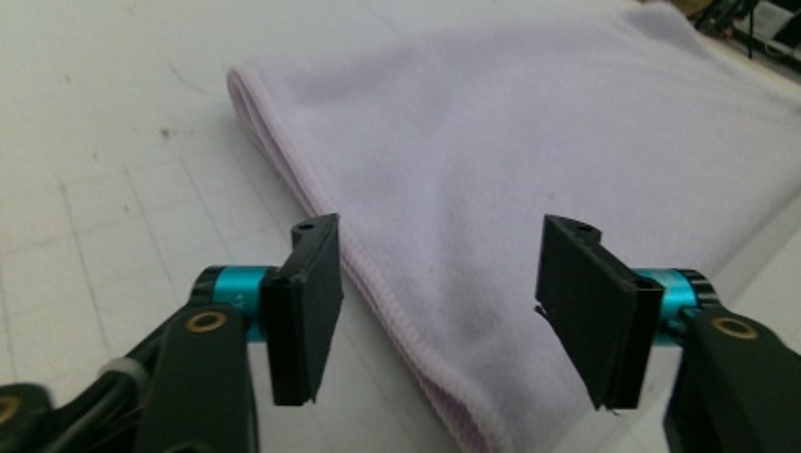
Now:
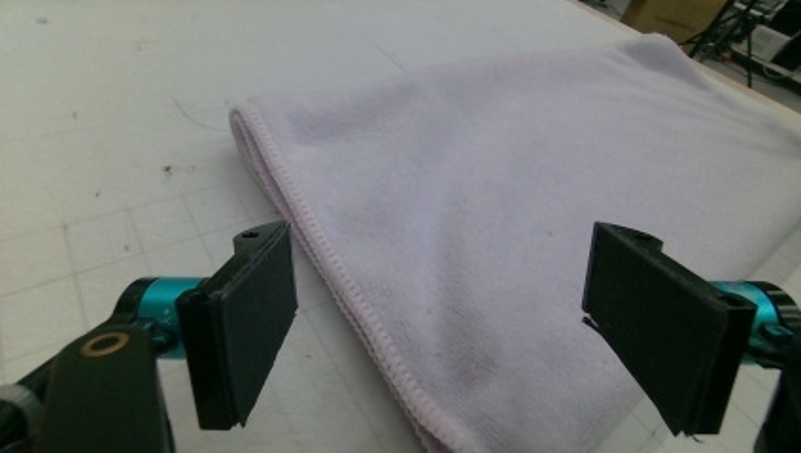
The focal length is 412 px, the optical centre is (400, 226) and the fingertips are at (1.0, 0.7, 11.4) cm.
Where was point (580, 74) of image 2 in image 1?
[582, 41]
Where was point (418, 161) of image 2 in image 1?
[419, 124]
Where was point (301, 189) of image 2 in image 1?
[302, 151]
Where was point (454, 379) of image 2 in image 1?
[457, 333]
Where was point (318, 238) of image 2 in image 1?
[319, 198]
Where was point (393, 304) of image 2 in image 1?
[396, 262]
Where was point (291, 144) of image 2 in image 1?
[291, 106]
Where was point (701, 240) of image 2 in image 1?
[703, 204]
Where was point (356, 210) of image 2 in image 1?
[357, 172]
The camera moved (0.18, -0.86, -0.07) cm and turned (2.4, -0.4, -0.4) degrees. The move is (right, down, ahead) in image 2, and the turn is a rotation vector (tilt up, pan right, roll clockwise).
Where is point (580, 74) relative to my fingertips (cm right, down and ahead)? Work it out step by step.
In image 1: (582, 41)
Lens distortion: small
Corrected for the turn = (582, 41) rotated by (-2.4, 0.4, 0.4) degrees = (583, 62)
Parallax in y = 62 - 74 = -12 px
Pixels from centre = 62 - 226 = -164 px
Depth = (focal length * move down - pixels from centre * move ahead) / parallax = (412 * (-0.86) - (-164) * (-0.07)) / (-12) = (-354.32 - 11.48) / (-12) = -365.8 / (-12) = 30.5 cm
Right of the camera: about 13.5 cm
Down from the camera: about -11.4 cm
From the fingertips = (right, down, depth) - fingertips = (13.5, -11.4, 30.5) - (1.0, 0.7, 11.4) = (12.5, -12.1, 19.1) cm
Between the fingers? no
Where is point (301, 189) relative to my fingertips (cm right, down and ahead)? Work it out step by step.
In image 1: (302, 151)
Lens distortion: small
Corrected for the turn = (302, 151) rotated by (-2.4, 0.4, 0.4) degrees = (306, 168)
Parallax in y = 168 - 189 = -21 px
Pixels from centre = 168 - 226 = -58 px
Depth = (focal length * move down - pixels from centre * move ahead) / parallax = (412 * (-0.86) - (-58) * (-0.07)) / (-21) = (-354.32 - 4.06) / (-21) = -358.38 / (-21) = 17.1 cm
Right of the camera = (x - centre x) * depth / focal length = (301 - 400) * 17.1 / 412 = -4.1 cm
Down from the camera = (y - centre y) * depth / focal length = (189 - 226) * 17.1 / 412 = -1.5 cm
From the fingertips = (right, down, depth) - fingertips = (-4.1, -1.5, 17.1) - (1.0, 0.7, 11.4) = (-5.1, -2.2, 5.7) cm
Between the fingers? no
